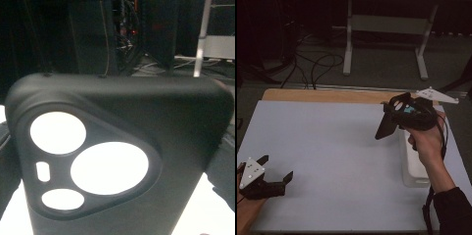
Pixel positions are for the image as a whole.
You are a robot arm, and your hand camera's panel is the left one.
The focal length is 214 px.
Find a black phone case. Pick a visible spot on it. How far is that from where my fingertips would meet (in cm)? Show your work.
Where the fingertips would meet: pixel (107, 129), depth: about 11.2 cm
Black phone case: pixel (117, 157), depth: about 7.8 cm
Forward = object depth - fingertip depth = 7.8 - 11.2 = -3.4 cm
Right of the fingertips: about 0.1 cm
Down from the fingertips: about 0.8 cm
Distance = sqrt(forward^2 + right^2 + down^2) = sqrt((-3.4)^2 + 0.1^2 + 0.8^2) = 3.5 cm
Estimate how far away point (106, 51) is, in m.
1.445
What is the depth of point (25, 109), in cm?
6.7
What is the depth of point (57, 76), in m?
0.071
